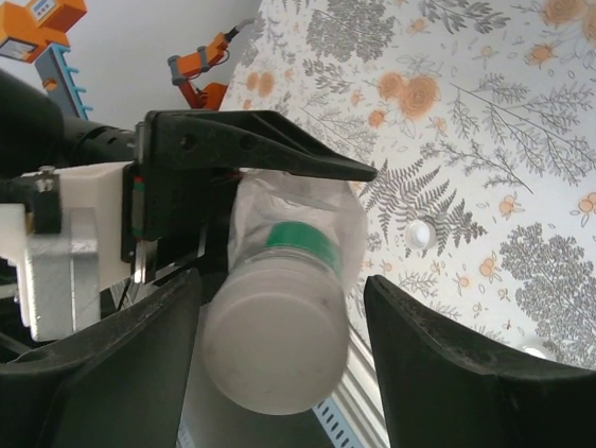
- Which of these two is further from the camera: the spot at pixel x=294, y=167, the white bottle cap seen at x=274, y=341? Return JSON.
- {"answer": "spot at pixel x=294, y=167"}
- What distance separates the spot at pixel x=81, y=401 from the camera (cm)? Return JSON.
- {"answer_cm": 6.2}
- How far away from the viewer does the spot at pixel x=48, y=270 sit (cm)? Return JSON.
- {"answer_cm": 14.0}
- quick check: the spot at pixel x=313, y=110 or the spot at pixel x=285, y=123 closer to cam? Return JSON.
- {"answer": "spot at pixel x=285, y=123"}
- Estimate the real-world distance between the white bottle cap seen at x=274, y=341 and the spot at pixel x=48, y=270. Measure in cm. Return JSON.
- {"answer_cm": 8.8}
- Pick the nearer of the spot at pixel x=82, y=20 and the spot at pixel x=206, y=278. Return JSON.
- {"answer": "spot at pixel x=206, y=278"}
